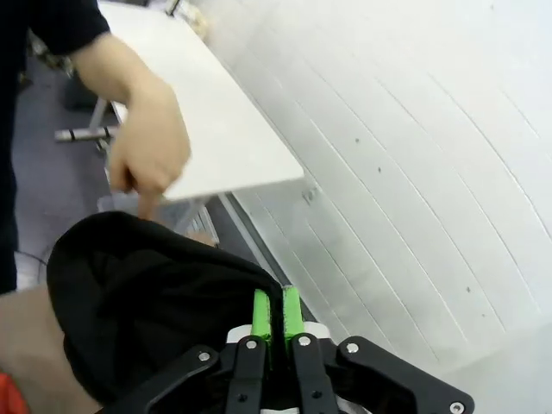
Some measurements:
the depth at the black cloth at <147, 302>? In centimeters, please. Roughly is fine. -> 17
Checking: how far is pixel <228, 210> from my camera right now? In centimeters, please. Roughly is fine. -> 203
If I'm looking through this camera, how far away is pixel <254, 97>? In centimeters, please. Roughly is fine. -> 182
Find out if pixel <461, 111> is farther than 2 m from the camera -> no
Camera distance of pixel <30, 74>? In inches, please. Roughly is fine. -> 64
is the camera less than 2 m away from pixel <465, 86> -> yes
